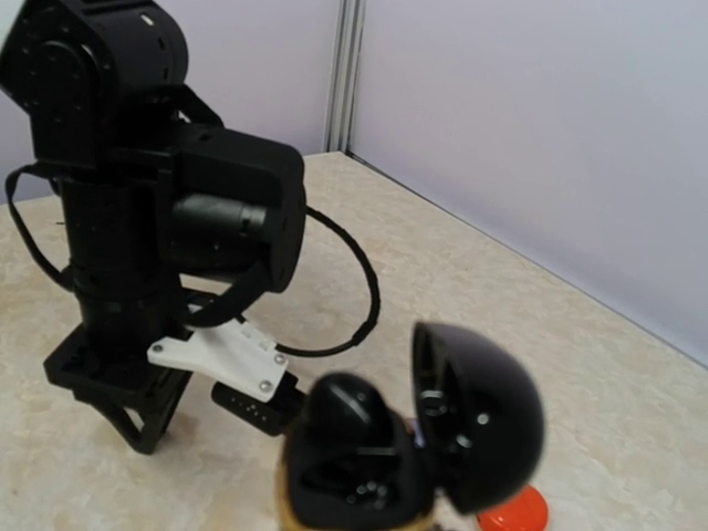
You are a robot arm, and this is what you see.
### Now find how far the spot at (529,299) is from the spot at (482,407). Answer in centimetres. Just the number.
56.5

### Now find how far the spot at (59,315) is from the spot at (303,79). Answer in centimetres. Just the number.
59.1

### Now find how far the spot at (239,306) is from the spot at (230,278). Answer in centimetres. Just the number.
1.5

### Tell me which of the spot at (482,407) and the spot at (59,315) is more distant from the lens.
spot at (59,315)

